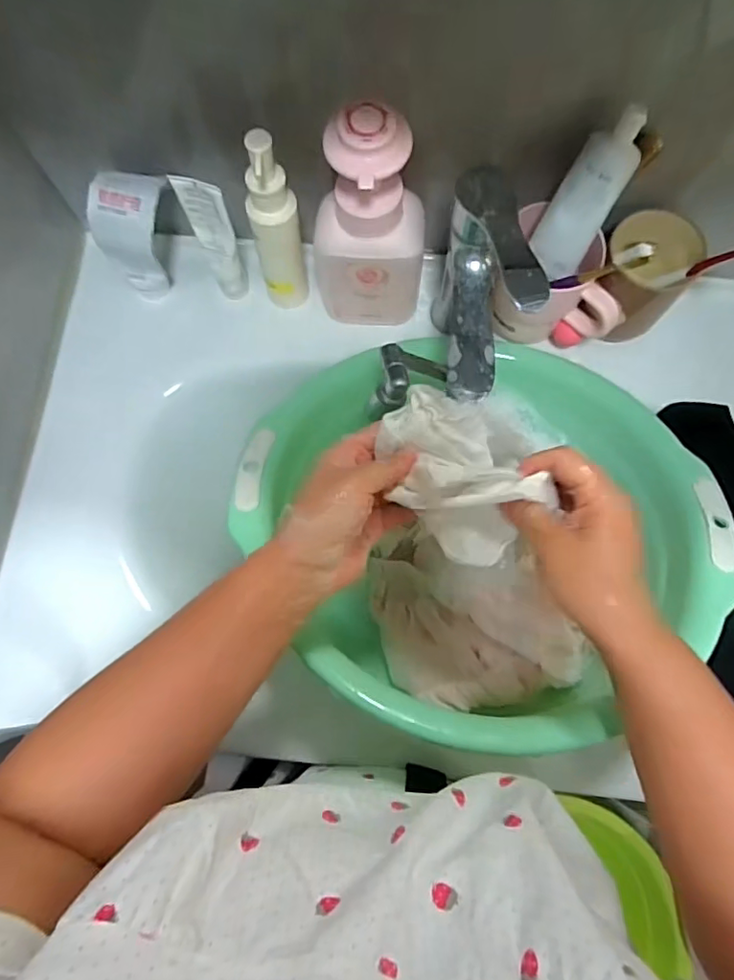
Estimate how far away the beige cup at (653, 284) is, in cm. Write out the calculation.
Edges: (680, 215), (604, 340)
Physical size: about 13.2 cm
Size in pixels = sqrt((680 - 604)^2 + (340 - 215)^2) = 146 px
Focal length: about 550 px
Depth = focal length * physical size / size in pixels = 550 * 13.2 / 146 = 49.7 cm
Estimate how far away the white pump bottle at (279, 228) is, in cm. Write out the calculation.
Edges: (260, 128), (285, 308)
Physical size: about 15.8 cm
Size in pixels = sqrt((285 - 260)^2 + (308 - 128)^2) = 182 px
Depth = focal length * physical size / size in pixels = 550 * 15.8 / 182 = 47.7 cm
